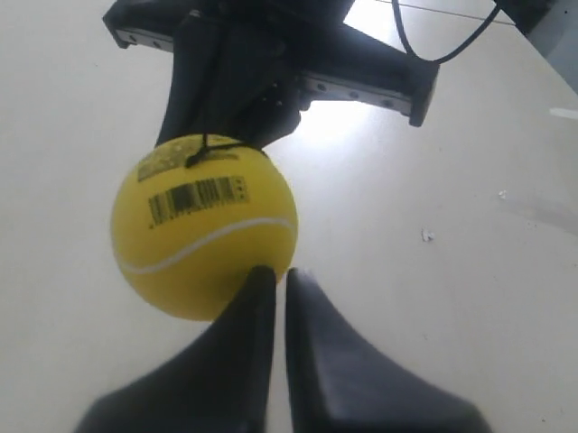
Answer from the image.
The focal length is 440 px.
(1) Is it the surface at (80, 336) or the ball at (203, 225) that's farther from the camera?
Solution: My answer is the surface at (80, 336).
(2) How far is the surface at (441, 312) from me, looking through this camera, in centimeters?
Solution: 25.0 cm or so.
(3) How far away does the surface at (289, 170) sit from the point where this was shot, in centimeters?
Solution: Estimated at 32.9 cm.
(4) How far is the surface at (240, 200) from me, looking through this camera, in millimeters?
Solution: The surface at (240, 200) sits about 119 mm away.
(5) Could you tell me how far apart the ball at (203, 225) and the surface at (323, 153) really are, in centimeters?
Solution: That's roughly 24.6 cm.
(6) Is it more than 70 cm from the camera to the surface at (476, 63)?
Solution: no
